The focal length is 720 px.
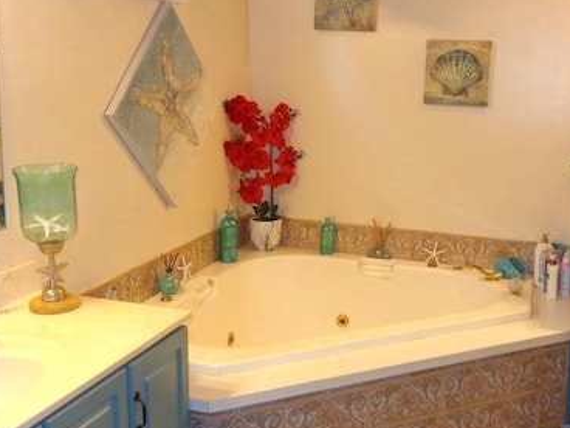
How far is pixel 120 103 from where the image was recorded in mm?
2713

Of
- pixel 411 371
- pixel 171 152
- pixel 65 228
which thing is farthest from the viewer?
pixel 171 152

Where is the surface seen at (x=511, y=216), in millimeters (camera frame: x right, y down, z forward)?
(1136, 11, 3540)

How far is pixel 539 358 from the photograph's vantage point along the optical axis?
2869 millimetres

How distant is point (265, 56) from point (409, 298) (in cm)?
148

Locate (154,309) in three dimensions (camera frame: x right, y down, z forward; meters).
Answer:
(-0.40, 0.29, 2.21)

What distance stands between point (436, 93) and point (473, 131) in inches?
10.4

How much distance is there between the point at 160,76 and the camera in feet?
9.75

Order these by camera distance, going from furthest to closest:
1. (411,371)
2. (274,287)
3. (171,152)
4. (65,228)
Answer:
(274,287)
(171,152)
(411,371)
(65,228)

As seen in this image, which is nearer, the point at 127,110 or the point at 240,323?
the point at 127,110

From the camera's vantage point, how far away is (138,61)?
2.80m

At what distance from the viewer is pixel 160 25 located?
9.61 feet

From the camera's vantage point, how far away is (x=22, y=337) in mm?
1969

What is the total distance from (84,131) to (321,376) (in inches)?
47.1

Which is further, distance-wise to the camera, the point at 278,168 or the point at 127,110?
the point at 278,168

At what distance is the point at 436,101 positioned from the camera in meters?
3.56

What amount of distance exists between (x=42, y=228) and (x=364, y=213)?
6.64 ft

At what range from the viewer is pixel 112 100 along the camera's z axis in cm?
269

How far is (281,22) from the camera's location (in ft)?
12.4

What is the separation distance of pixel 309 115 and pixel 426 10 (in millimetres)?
815

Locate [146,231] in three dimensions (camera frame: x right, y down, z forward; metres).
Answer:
(-0.58, 0.07, 3.01)

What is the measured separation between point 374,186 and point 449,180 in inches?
15.7

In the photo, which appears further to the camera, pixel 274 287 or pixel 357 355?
pixel 274 287
